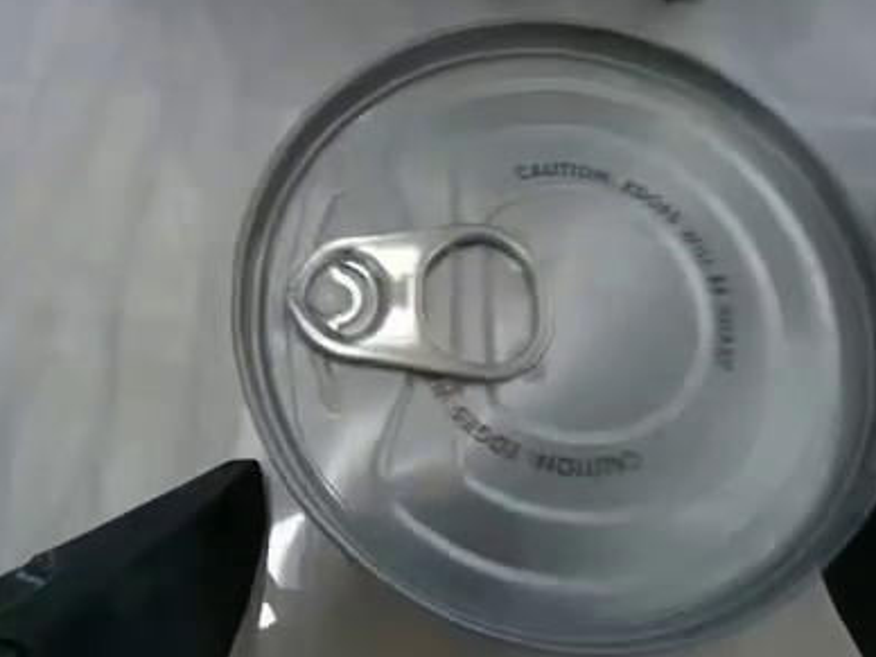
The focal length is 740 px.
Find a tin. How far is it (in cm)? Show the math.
Position in the image: (567, 351)
Edges: (567, 25), (567, 651)
Size in pixels = 651 - 25 = 626 px
Real size: about 8.0 cm
Distance = focal length * real size / size in pixels = 740 * 8.0 / 626 = 9.5 cm
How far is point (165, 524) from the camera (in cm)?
8.1
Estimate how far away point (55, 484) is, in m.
0.11
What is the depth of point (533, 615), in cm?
8.0
